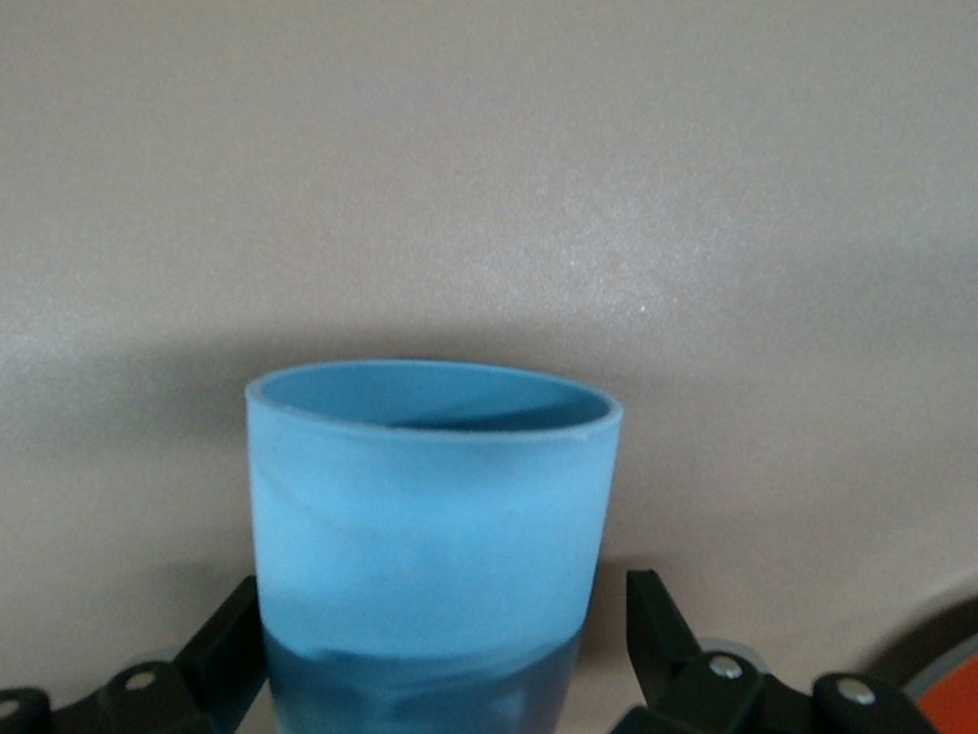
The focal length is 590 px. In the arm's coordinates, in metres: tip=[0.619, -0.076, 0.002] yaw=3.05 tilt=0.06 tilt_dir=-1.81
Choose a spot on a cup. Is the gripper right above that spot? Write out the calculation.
Cup: pixel (430, 496)
Spot straight below the gripper: (453, 584)
Offset right in the picture ≈ -0.001 m
Offset up in the picture ≈ 0.042 m
Picture right, in the arm's axes = (cos(yaw), sin(yaw)) = (cos(3.05), sin(3.05)) = (-0.996, 0.091)
Picture up, in the arm's axes = (-sin(yaw), cos(yaw)) = (-0.091, -0.996)
Move = offset right × picture right + offset up × picture up = -0.001 × (-0.996, 0.091) + 0.042 × (-0.091, -0.996) = (-0.003, -0.042) m
New position = tip + move = (0.619, -0.076) + (-0.003, -0.042) = (0.616, -0.118) m
Length of the move = √((-0.003)² + (-0.042)²) = 0.042 m
Lined up (within 0.02 m)? 0.042 ≥ 0.02, so no
